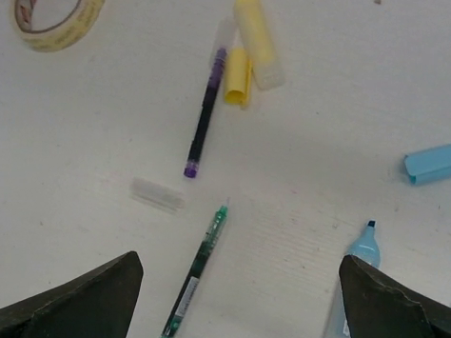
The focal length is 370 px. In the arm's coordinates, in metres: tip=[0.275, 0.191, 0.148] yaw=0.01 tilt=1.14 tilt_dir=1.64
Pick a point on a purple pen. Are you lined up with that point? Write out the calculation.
Purple pen: at (224, 40)
Spot straight below the gripper: (266, 288)
Error right in the picture ≈ -0.037 m
Error up in the picture ≈ 0.209 m
Picture right, in the arm's axes = (cos(yaw), sin(yaw)) = (cos(0.01), sin(0.01)) = (1.000, 0.010)
Picture up, in the arm's axes = (-sin(yaw), cos(yaw)) = (-0.010, 1.000)
Move = error right * picture right + error up * picture up = -0.037 * (1.000, 0.010) + 0.209 * (-0.010, 1.000) = (-0.039, 0.209) m
Target = tip + move = (0.275, 0.191) + (-0.039, 0.209) = (0.236, 0.400) m
Distance to move = sqrt((-0.039)^2 + 0.209^2) = 0.213 m
Lined up (within 0.02 m)? 0.213 >= 0.02, so no
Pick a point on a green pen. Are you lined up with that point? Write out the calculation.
Green pen: at (213, 231)
Spot straight below the gripper: (266, 288)
Error right in the picture ≈ -0.040 m
Error up in the picture ≈ 0.041 m
Picture right, in the arm's axes = (cos(yaw), sin(yaw)) = (cos(0.01), sin(0.01)) = (1.000, 0.010)
Picture up, in the arm's axes = (-sin(yaw), cos(yaw)) = (-0.010, 1.000)
Move = error right * picture right + error up * picture up = -0.040 * (1.000, 0.010) + 0.041 * (-0.010, 1.000) = (-0.040, 0.041) m
Target = tip + move = (0.275, 0.191) + (-0.040, 0.041) = (0.235, 0.232) m
Distance to move = sqrt((-0.040)^2 + 0.041^2) = 0.057 m
Lined up (within 0.02 m)? 0.057 >= 0.02, so no
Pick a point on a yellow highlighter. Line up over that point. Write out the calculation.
Yellow highlighter: at (249, 17)
Spot straight below the gripper: (266, 288)
Error right in the picture ≈ -0.013 m
Error up in the picture ≈ 0.220 m
Picture right, in the arm's axes = (cos(yaw), sin(yaw)) = (cos(0.01), sin(0.01)) = (1.000, 0.010)
Picture up, in the arm's axes = (-sin(yaw), cos(yaw)) = (-0.010, 1.000)
Move = error right * picture right + error up * picture up = -0.013 * (1.000, 0.010) + 0.220 * (-0.010, 1.000) = (-0.015, 0.220) m
Target = tip + move = (0.275, 0.191) + (-0.015, 0.220) = (0.260, 0.411) m
Distance to move = sqrt((-0.015)^2 + 0.220^2) = 0.221 m
Lined up before the move (within 0.02 m)? 0.221 >= 0.02, so no
